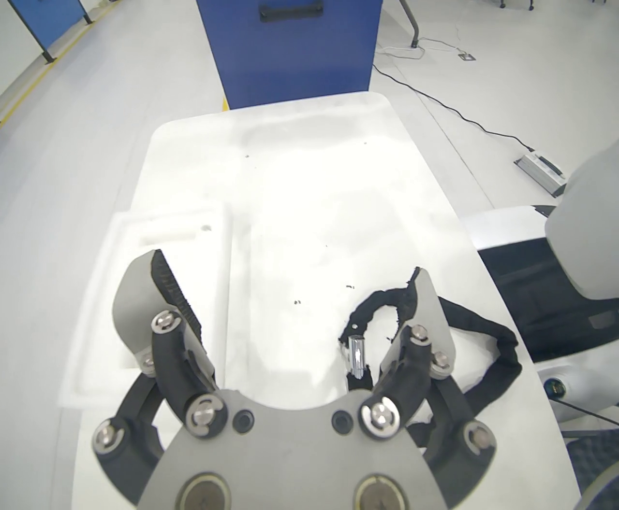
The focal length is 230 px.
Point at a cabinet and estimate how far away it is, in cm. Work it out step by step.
Position in the image: (290, 54)
Edges: (213, 54), (374, 54)
Apparent size = 374 - 213 = 161 px
True size ≈ 40.2 cm
Distance = focal length × true size / apparent size = 230 × 40.2 / 161 = 57.4 cm
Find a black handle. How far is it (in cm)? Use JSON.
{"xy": [290, 11], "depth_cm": 46.7}
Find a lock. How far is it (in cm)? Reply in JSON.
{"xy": [505, 360], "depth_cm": 26.2}
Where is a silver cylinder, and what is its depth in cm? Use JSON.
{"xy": [356, 356], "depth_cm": 26.3}
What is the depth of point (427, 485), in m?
0.047
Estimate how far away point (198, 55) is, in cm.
207.4
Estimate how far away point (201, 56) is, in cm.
206.1
